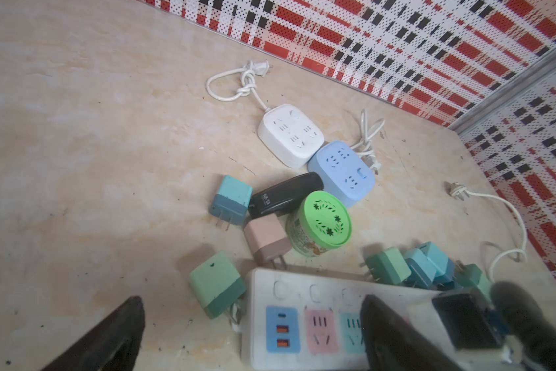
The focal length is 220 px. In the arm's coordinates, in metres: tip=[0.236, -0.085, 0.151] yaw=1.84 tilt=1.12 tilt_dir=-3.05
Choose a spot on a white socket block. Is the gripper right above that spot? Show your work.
White socket block: at (290, 133)
Spot straight below the gripper: (198, 335)
Offset right in the image ≈ 0.110 m
Offset up in the image ≈ 0.255 m
Image right, in the arm's axes = (cos(yaw), sin(yaw)) = (cos(1.84), sin(1.84)) = (-0.266, 0.964)
Image up, in the arm's axes = (-sin(yaw), cos(yaw)) = (-0.964, -0.266)
Move = offset right × image right + offset up × image up = 0.110 × (-0.266, 0.964) + 0.255 × (-0.964, -0.266) = (-0.275, 0.038) m
Goal = tip + move = (0.236, -0.085) + (-0.275, 0.038) = (-0.039, -0.047) m
Distance to move = √((-0.275)² + 0.038²) = 0.278 m
Lined up (within 0.02 m)? 0.278 ≥ 0.02, so no
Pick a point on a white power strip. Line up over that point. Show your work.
White power strip: at (301, 328)
Spot straight below the gripper: (198, 335)
Offset right in the image ≈ 0.092 m
Offset up in the image ≈ 0.004 m
Image right, in the arm's axes = (cos(yaw), sin(yaw)) = (cos(1.84), sin(1.84)) = (-0.266, 0.964)
Image up, in the arm's axes = (-sin(yaw), cos(yaw)) = (-0.964, -0.266)
Move = offset right × image right + offset up × image up = 0.092 × (-0.266, 0.964) + 0.004 × (-0.964, -0.266) = (-0.028, 0.088) m
Goal = tip + move = (0.236, -0.085) + (-0.028, 0.088) = (0.208, 0.003) m
Distance to move = √((-0.028)² + 0.088²) = 0.092 m
Lined up to begin with (within 0.02 m)? 0.092 ≥ 0.02, so no
